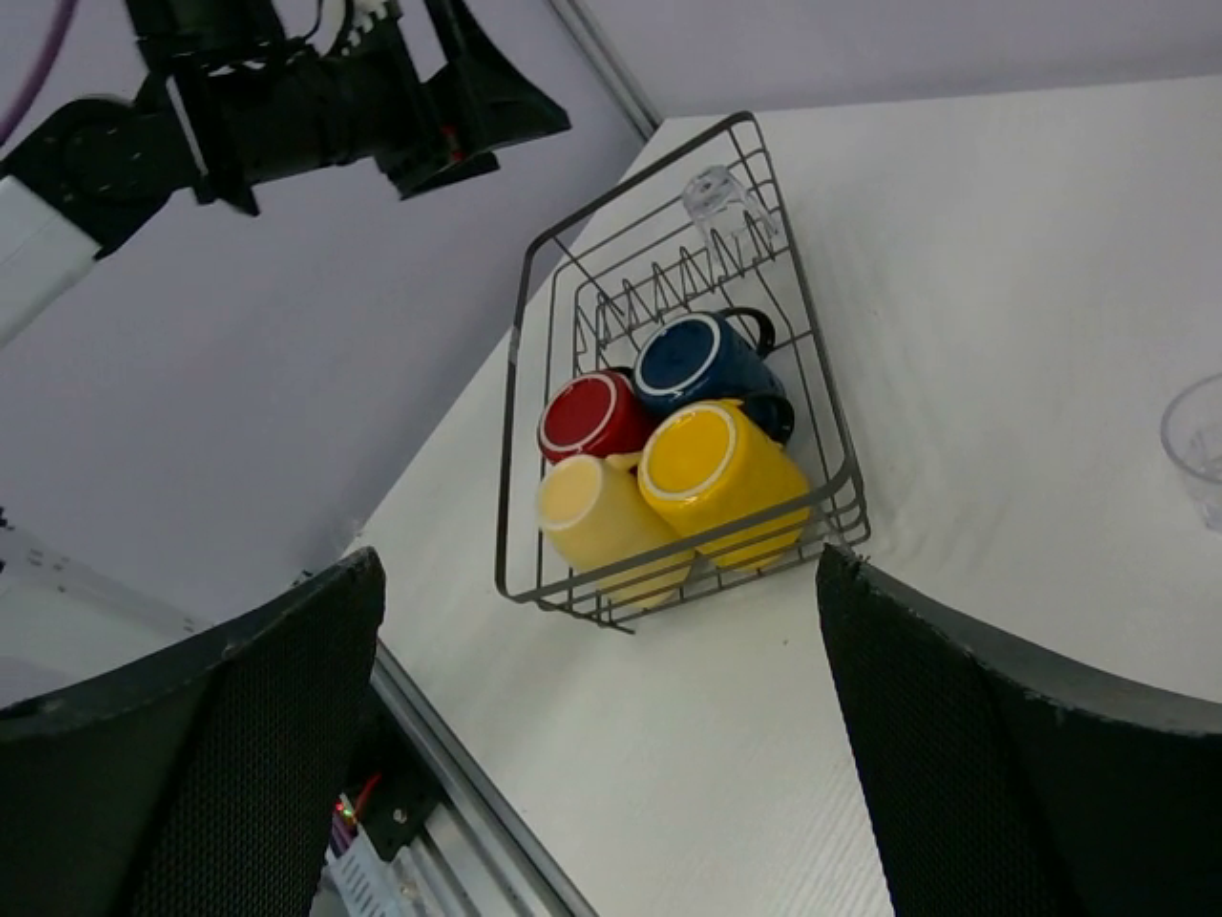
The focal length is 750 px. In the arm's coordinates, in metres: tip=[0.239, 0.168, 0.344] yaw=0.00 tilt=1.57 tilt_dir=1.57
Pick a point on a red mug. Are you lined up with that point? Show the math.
Red mug: at (596, 415)
Going straight down, the gripper lands at: (984, 868)
Error right in the image ≈ -0.148 m
Error up in the image ≈ 0.294 m
Image right, in the arm's axes = (cos(yaw), sin(yaw)) = (cos(0.00), sin(0.00)) = (1.000, 0.000)
Image up, in the arm's axes = (-sin(yaw), cos(yaw)) = (0.000, 1.000)
Move = error right × image right + error up × image up = -0.148 × (1.000, 0.000) + 0.294 × (0.000, 1.000) = (-0.148, 0.294) m
Target = tip + move = (0.239, 0.168) + (-0.148, 0.294) = (0.091, 0.462) m
Distance to move = √((-0.148)² + 0.294²) = 0.329 m
Lined up (within 0.02 m)? 0.329 ≥ 0.02, so no
